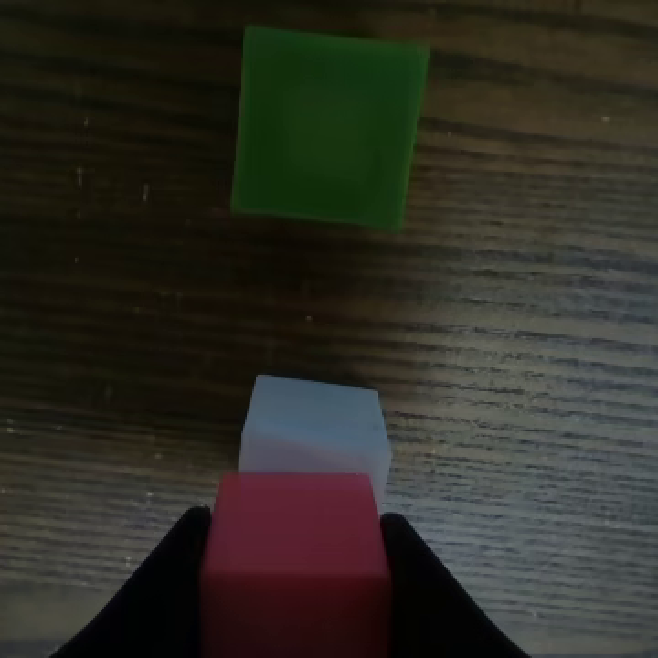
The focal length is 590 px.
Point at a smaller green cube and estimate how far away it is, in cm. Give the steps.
Position in the image: (329, 103)
Opposite edges: (316, 218), (337, 38)
Size in pixels = sqrt((337 - 316)**2 + (218 - 38)**2) = 181 px
Real size ~ 2.5 cm
Distance = focal length * real size / size in pixels = 590 * 2.5 / 181 = 8.1 cm
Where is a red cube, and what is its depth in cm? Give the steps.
Position in the image: (293, 560)
Opposite edges: (203, 565), (386, 565)
Size in pixels = 386 - 203 = 183 px
Real size ~ 2.5 cm
Distance = focal length * real size / size in pixels = 590 * 2.5 / 183 = 8.1 cm
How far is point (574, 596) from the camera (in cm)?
13.7
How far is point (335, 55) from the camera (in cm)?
8.2
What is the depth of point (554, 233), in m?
0.113
